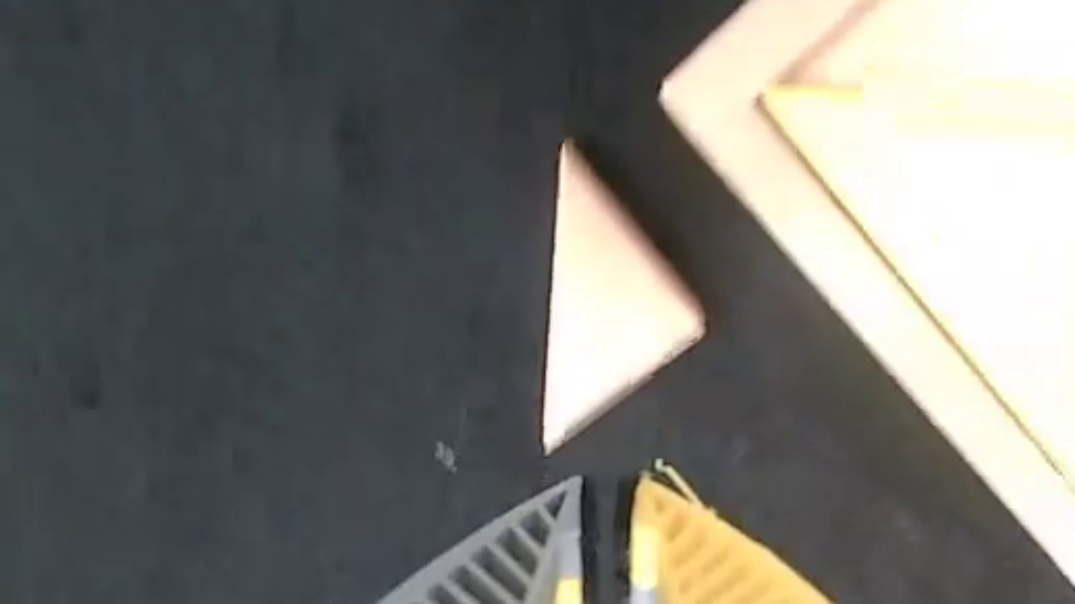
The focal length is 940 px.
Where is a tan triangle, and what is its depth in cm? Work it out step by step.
Position in the image: (604, 304)
Edge pixels: (548, 296), (697, 304)
Span in pixels = sqrt((697 - 548)^2 + (304 - 296)^2) = 149 px
Physical span ≈ 2.5 cm
Distance = focal length * physical span / span in pixels = 940 * 2.5 / 149 = 15.8 cm
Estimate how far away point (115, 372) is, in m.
0.176
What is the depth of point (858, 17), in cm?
14.0
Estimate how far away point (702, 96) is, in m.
0.145
